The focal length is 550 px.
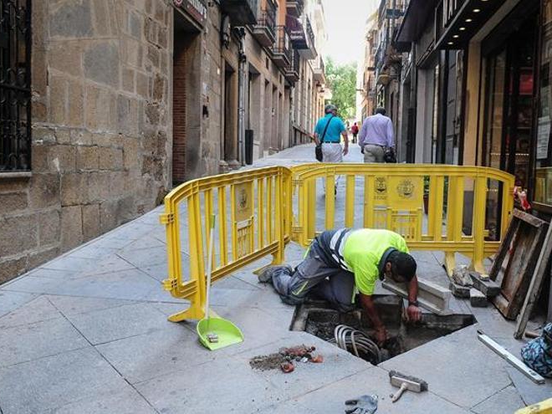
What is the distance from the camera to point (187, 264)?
225 inches

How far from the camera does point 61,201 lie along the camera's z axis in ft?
19.4

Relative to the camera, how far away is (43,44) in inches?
222

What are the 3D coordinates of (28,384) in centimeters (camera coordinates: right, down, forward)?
(-142, 102, 319)

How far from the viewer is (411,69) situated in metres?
15.2

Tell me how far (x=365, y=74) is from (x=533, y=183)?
43610 mm

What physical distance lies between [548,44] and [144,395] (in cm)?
424

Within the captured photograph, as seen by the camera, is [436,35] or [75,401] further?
[436,35]

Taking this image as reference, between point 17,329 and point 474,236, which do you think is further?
point 474,236

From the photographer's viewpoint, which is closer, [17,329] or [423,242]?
[17,329]

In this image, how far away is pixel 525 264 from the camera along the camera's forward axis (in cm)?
437

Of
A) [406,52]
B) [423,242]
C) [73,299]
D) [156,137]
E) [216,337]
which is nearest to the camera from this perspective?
[216,337]

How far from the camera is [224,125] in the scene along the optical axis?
1516 cm

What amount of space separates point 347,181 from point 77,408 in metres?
3.45

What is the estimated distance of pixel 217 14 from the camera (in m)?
12.4

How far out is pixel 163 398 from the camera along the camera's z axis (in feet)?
9.99

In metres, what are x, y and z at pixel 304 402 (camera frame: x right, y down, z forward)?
(0.15, 1.07, 3.00)

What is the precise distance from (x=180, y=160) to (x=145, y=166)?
2.96 meters

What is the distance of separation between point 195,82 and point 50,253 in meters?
6.08

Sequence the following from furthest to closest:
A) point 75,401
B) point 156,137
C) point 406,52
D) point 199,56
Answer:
1. point 406,52
2. point 199,56
3. point 156,137
4. point 75,401

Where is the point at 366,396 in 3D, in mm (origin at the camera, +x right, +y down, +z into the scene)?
(500, 1040, 3005)

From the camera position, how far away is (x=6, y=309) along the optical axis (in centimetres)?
437

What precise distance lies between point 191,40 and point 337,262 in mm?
7724
